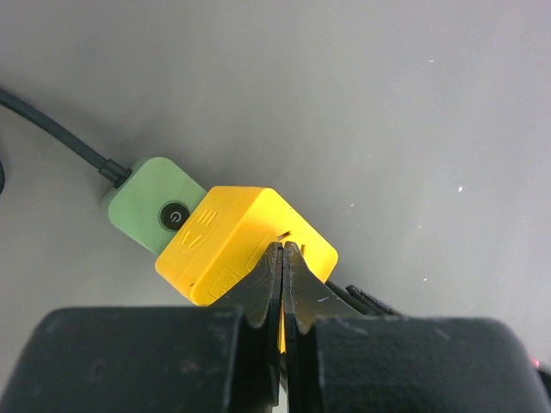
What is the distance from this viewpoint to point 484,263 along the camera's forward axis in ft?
1.39

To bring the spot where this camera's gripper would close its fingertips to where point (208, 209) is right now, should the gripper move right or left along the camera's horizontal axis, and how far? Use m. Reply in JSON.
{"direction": "left", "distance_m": 0.037}

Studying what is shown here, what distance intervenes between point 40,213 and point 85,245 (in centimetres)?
2.8

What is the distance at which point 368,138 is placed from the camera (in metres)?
0.28

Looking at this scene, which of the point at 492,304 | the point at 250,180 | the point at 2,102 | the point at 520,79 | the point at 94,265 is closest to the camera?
the point at 2,102

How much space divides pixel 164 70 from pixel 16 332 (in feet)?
0.55

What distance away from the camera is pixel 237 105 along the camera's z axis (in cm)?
21.9

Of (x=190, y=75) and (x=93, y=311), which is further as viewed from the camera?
(x=190, y=75)

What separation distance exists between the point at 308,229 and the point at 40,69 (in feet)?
0.51

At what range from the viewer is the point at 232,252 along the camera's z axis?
14.2 cm

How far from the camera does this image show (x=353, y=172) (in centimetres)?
28.2

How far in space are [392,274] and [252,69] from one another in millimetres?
235

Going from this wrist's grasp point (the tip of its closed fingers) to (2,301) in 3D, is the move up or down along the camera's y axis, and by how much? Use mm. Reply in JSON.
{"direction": "down", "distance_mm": 31}

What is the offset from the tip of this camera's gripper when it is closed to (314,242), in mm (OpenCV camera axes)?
(16, -2, 12)

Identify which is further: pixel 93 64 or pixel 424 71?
pixel 424 71

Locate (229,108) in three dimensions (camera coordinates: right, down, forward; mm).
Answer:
(-33, -64, 217)

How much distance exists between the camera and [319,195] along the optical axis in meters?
0.27

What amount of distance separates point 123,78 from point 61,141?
0.05 meters

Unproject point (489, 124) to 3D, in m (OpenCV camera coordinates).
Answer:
(0.230, -0.091, 0.365)

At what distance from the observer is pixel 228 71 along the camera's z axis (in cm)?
21.2

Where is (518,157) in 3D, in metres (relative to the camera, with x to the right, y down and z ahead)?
(0.295, -0.062, 0.411)

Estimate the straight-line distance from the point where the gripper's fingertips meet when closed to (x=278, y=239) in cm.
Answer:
0.5

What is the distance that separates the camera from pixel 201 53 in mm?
201

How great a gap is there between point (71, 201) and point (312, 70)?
17.8 cm

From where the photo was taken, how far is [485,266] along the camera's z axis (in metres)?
0.43

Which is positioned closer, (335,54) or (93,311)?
(93,311)

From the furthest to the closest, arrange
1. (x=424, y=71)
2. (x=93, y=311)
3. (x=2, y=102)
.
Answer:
(x=424, y=71) → (x=2, y=102) → (x=93, y=311)
